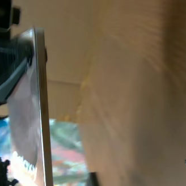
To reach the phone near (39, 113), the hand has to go left.
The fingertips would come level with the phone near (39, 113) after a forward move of 6.1 centimeters.
